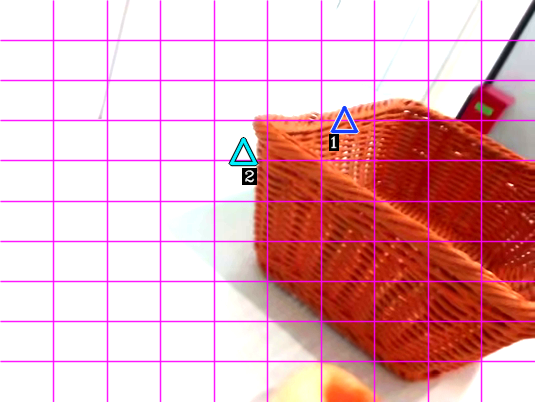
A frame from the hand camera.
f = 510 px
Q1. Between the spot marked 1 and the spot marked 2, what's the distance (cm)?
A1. 18.5 cm

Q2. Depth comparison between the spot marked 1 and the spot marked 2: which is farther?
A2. the spot marked 2

